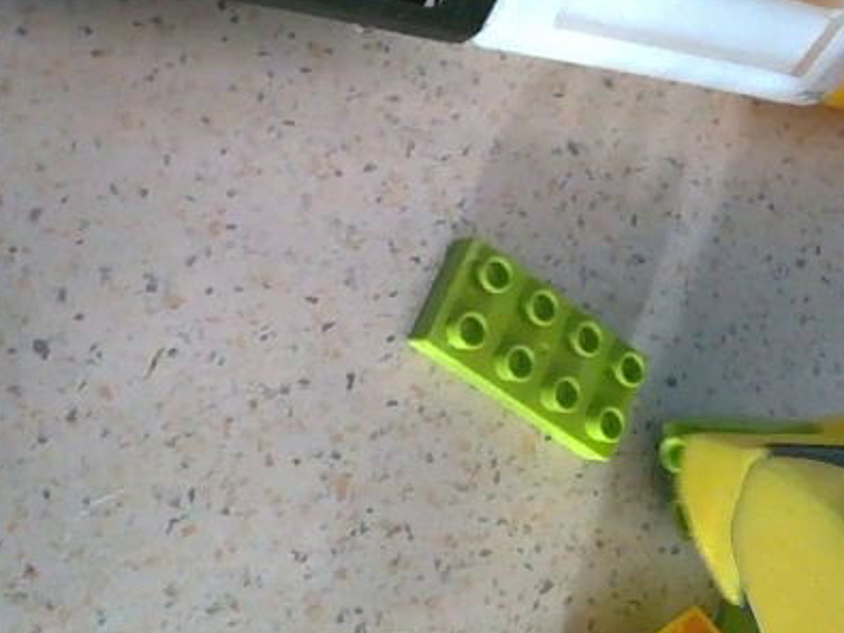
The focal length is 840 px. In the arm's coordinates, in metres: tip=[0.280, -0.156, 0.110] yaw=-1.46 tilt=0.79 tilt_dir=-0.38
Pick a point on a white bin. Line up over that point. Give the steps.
White bin: at (770, 18)
Going straight down, the gripper lands at: (132, 435)
Error right in the image ≈ 0.154 m
Error up in the image ≈ 0.106 m
Image right, in the arm's axes = (cos(yaw), sin(yaw)) = (cos(-1.46), sin(-1.46)) = (0.111, -0.994)
Image up, in the arm's axes = (-sin(yaw), cos(yaw)) = (0.994, 0.111)
Move = error right * image right + error up * image up = 0.154 * (0.111, -0.994) + 0.106 * (0.994, 0.111) = (0.122, -0.141) m
Target = tip + move = (0.280, -0.156) + (0.122, -0.141) = (0.402, -0.297) m
Length of the move = sqrt(0.122^2 + (-0.141)^2) = 0.186 m
Lined up before the move (within 0.02 m)? 0.186 >= 0.02, so no
